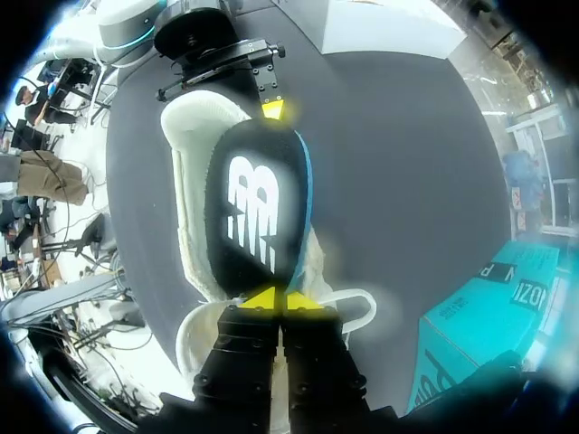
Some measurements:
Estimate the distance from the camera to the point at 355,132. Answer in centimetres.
Somewhere near 18.8 centimetres.

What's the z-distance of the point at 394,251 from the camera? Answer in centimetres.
Depth: 19.0 centimetres.

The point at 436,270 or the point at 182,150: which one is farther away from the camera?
The point at 436,270 is further.

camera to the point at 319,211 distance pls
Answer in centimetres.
Roughly 19.5 centimetres from the viewpoint.

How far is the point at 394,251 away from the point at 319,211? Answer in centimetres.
I'd say 10.1 centimetres.

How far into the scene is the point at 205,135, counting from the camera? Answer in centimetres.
11.7 centimetres or so.

